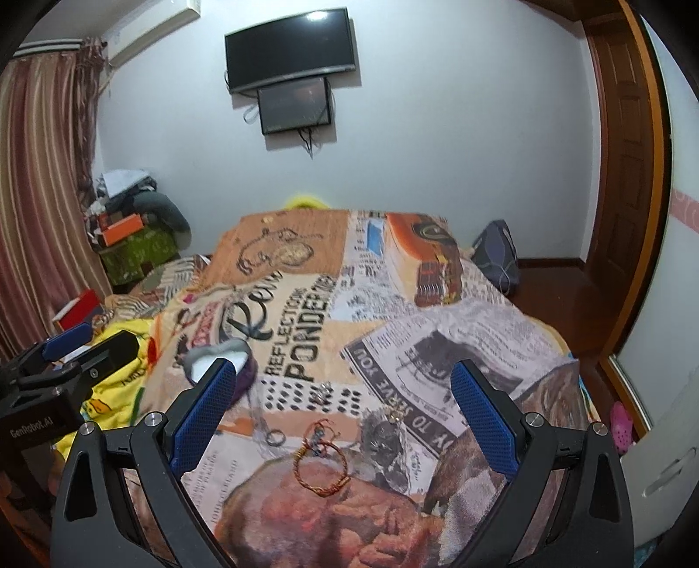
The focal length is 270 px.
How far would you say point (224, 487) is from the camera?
19.7 centimetres

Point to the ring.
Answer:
(277, 437)

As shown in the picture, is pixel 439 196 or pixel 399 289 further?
pixel 439 196

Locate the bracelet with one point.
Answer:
[322,467]

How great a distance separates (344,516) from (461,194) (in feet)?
5.420

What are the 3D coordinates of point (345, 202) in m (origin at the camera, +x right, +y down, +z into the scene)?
(0.026, -0.513, 1.543)

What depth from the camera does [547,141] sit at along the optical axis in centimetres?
115.7

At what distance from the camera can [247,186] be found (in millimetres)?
1522

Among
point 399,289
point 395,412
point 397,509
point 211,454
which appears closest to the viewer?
point 397,509

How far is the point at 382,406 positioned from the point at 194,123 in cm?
184.9

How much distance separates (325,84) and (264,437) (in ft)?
4.968

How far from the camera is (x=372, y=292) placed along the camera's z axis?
527 mm

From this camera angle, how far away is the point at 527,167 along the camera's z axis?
127.8 cm

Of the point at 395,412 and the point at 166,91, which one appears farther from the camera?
the point at 166,91

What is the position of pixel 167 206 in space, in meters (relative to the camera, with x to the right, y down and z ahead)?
(-1.133, -0.539, 1.443)

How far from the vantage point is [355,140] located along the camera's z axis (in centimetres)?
134.3

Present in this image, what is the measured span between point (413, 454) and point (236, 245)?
74.2 centimetres

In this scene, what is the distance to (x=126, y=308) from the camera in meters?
0.811

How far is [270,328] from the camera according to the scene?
413mm
